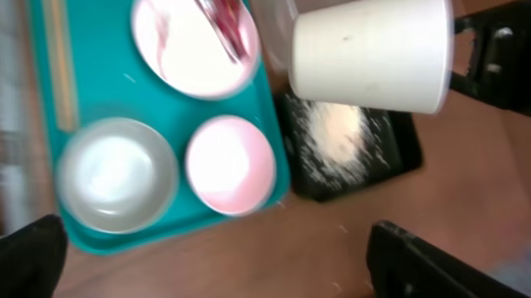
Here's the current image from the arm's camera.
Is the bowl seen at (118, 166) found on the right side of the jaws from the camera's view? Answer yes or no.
No.
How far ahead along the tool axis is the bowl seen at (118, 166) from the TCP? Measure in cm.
About 24.9 cm.
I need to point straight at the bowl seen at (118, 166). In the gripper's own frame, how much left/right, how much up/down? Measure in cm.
Left by 11.5 cm, down by 14.9 cm.
